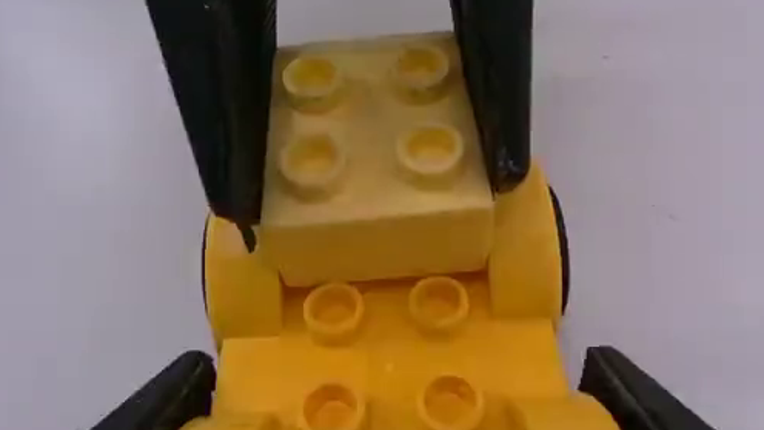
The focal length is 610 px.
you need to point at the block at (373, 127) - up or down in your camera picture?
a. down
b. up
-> b
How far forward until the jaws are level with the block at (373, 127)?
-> 1.6 cm
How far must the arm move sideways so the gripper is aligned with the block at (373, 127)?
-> left: 0.5 cm
